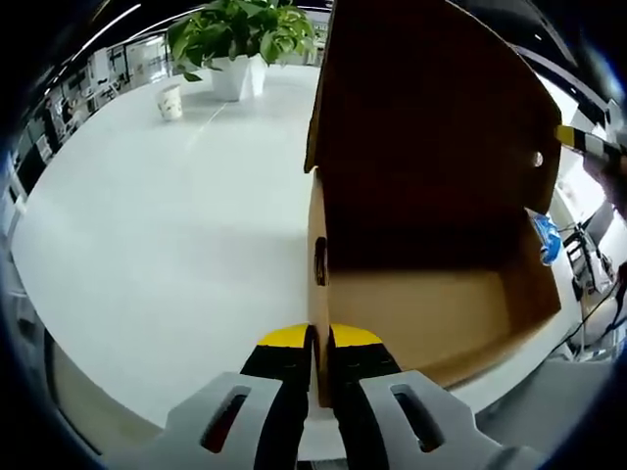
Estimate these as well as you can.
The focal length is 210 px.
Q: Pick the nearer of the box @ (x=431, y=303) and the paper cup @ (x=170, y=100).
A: the box
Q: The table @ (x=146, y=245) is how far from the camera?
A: about 0.179 meters
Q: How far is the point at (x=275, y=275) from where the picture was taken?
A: about 0.190 meters
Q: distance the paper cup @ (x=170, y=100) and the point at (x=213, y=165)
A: about 0.268 meters
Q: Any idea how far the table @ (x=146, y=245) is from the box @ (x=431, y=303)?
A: about 0.322 meters
